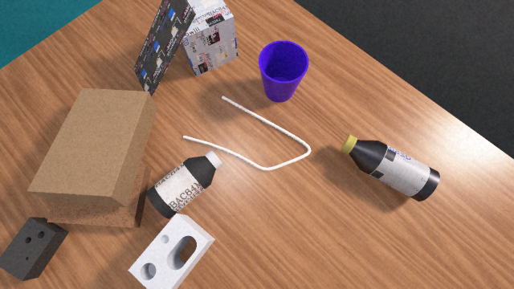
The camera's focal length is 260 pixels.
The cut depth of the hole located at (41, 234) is 7 mm.
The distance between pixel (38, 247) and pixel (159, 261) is 187 mm.
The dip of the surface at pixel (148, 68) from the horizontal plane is 47°.
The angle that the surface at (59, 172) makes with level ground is 12°.
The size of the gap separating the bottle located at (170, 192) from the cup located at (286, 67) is 137 mm.
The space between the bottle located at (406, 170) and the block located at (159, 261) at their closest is 240 mm.
